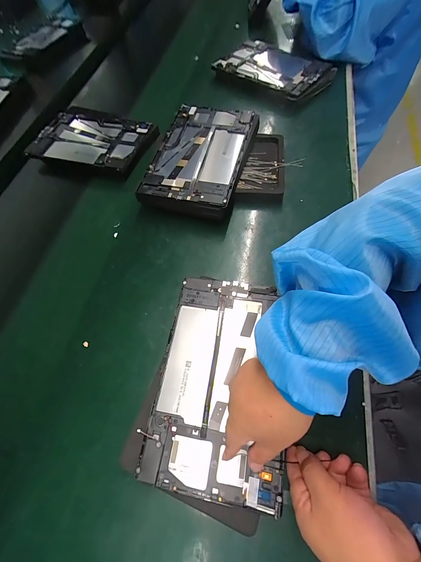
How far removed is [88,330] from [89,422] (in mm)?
116

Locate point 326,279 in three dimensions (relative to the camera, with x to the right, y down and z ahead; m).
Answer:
(0.088, -0.001, 0.189)

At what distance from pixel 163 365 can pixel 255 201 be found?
30.3 centimetres

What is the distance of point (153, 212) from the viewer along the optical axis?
1.447 feet

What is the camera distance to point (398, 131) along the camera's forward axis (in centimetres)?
128.1

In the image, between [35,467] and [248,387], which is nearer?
[248,387]

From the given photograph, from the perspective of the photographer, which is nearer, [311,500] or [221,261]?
[311,500]

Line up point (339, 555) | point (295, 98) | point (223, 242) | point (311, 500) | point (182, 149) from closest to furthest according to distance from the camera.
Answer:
point (339, 555)
point (311, 500)
point (223, 242)
point (182, 149)
point (295, 98)

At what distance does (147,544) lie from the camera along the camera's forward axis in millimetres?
248

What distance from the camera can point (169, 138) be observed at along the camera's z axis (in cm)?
46.0

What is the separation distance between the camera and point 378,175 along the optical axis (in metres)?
1.450

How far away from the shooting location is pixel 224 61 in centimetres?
62.0

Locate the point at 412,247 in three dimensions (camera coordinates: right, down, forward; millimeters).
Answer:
(152, -25, 187)

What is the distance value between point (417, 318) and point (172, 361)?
25.9 cm

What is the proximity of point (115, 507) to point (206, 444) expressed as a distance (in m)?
0.113

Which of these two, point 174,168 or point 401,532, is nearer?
point 401,532

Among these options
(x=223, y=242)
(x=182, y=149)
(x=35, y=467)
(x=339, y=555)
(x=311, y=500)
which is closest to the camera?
(x=339, y=555)

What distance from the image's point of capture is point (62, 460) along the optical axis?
11.16 inches

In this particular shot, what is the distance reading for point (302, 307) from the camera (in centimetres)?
20.3

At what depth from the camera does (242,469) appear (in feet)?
0.848

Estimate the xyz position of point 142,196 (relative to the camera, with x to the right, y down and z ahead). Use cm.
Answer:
(-11.0, -13.7, 40.1)

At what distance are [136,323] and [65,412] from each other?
134 millimetres

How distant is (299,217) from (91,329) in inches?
14.59
